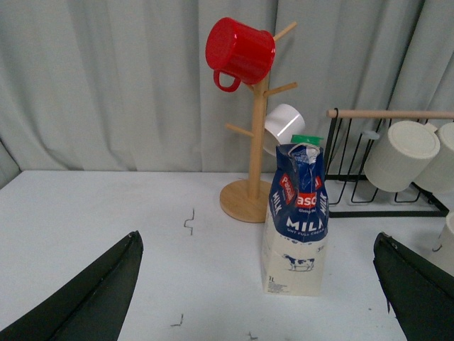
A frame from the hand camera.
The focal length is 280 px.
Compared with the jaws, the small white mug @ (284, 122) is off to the right.
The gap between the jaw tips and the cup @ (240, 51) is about 30.4 cm.
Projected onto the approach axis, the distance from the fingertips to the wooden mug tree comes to 36.4 cm.
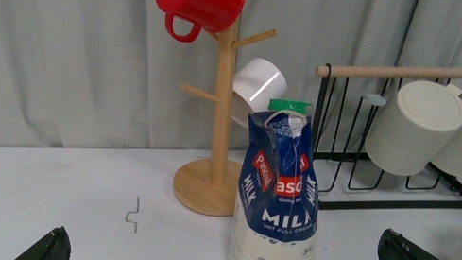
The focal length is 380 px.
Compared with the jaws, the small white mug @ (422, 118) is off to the right.
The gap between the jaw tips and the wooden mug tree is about 43.4 cm.
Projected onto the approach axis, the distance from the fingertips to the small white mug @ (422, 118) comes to 29.9 cm.
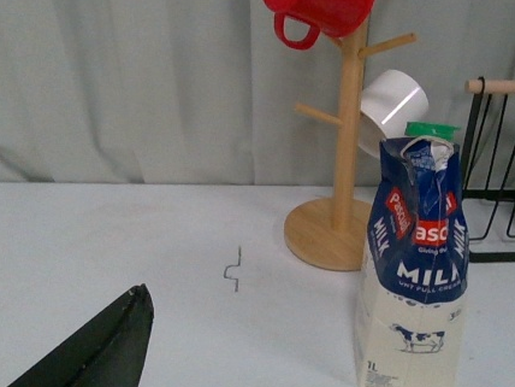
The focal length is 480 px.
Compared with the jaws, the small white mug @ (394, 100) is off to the right.
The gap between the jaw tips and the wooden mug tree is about 43.5 cm.
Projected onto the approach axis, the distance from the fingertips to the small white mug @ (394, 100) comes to 38.0 cm.
